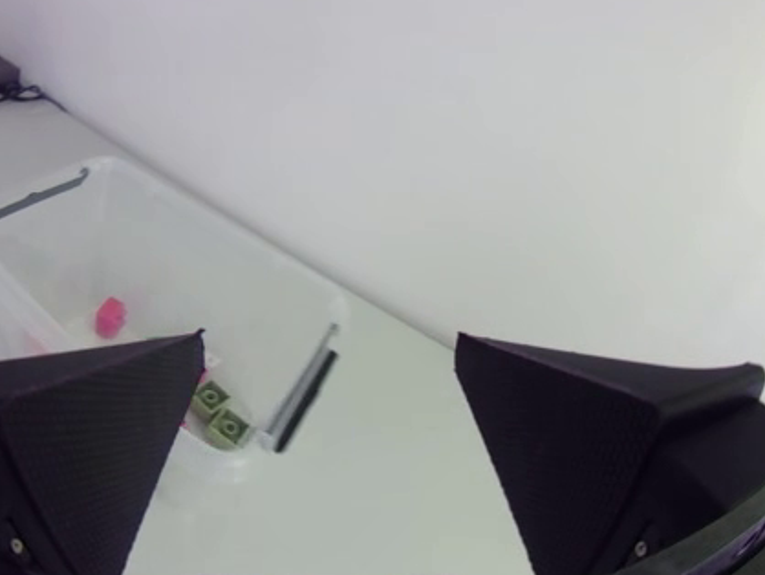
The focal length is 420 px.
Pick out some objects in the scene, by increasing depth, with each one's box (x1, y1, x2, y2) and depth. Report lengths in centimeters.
olive green block: [205, 408, 251, 450]; 34.6 cm
olive green block: [190, 381, 231, 421]; 36.8 cm
pink object: [95, 297, 126, 339]; 38.9 cm

